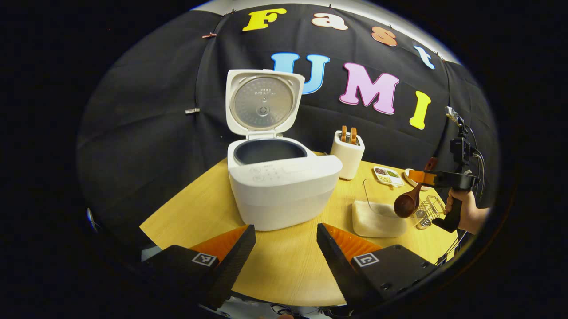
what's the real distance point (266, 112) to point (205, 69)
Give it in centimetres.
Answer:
Around 71.7cm, point to point.
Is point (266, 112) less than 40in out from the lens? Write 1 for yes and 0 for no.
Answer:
1
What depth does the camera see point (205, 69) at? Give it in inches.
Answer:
It's roughly 24.3in from the lens.
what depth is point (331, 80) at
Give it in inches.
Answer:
That's 24.2in.
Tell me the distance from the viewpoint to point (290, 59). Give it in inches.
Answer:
It's 23.2in away.
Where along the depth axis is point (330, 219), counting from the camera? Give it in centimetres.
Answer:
That's 35.2cm.
